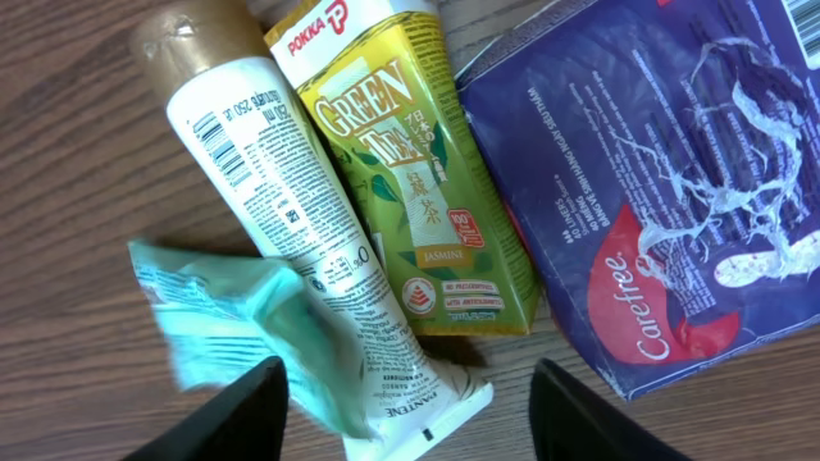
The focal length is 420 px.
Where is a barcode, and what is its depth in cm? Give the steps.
Location: (209, 129)
Endpoints: (201, 119), (242, 181)
Size in the image = √((242 - 201)² + (181 - 119)²) = 74 px
Physical size ≈ 2.6 cm
Distance from the camera = focal length × physical size / size in the image = 420 × 2.6 / 74 = 14.8 cm
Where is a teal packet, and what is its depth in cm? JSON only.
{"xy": [212, 292], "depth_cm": 16.1}
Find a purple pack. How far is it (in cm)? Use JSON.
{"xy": [642, 104], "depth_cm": 12.0}
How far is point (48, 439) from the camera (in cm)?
25.4
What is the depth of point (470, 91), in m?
0.130
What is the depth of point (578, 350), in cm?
14.8
